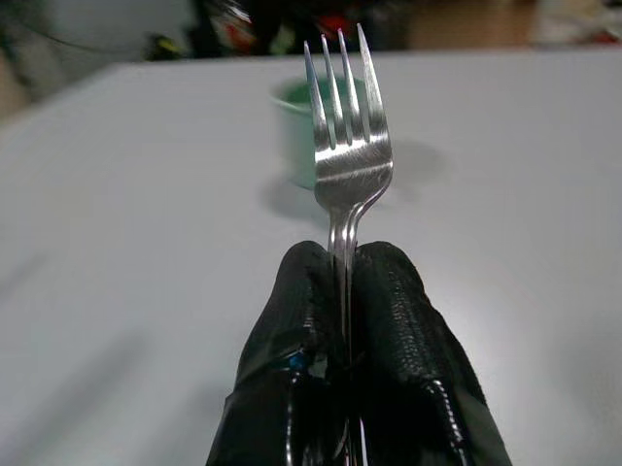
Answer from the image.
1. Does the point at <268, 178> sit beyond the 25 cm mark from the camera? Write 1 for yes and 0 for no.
1
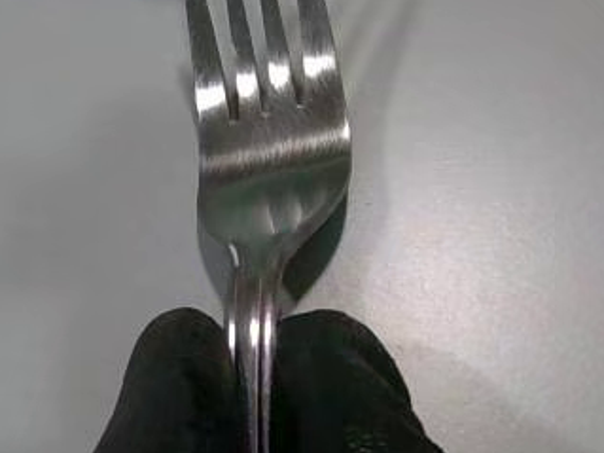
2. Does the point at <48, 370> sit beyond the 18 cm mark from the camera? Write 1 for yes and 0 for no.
0
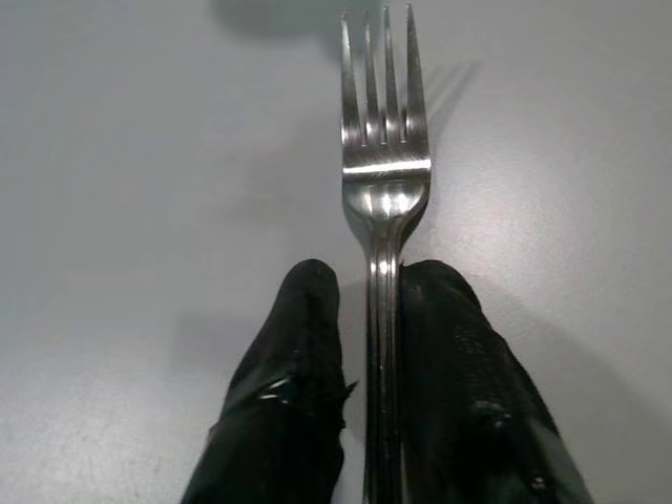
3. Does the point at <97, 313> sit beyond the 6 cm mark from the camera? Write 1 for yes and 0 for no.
1
